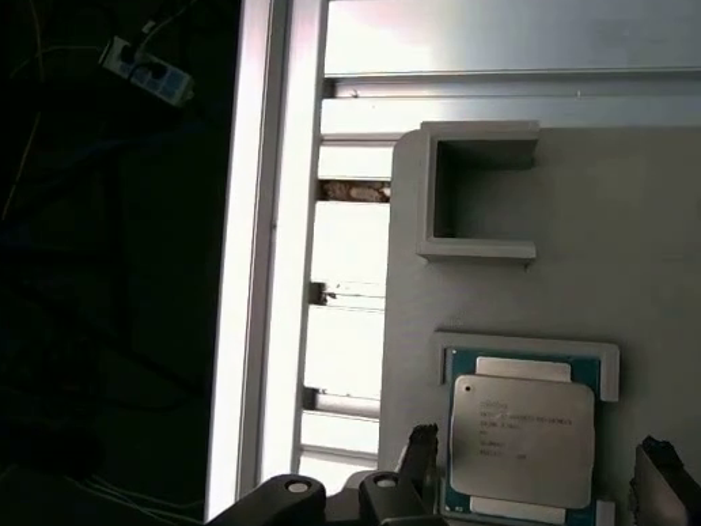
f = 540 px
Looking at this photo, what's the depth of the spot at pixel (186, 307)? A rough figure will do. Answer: Looks like 108 centimeters.
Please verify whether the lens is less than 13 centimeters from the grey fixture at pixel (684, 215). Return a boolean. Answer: False
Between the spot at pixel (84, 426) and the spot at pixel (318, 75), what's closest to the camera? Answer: The spot at pixel (318, 75) is closest.
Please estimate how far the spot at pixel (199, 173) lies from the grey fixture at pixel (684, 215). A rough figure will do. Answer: roughly 101 centimeters
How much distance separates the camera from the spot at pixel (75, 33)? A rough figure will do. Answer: Close to 117 centimeters.
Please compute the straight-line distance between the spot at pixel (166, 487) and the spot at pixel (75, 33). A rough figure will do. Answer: Estimated: 99 centimeters.
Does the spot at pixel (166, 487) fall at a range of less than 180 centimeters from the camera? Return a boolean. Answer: True
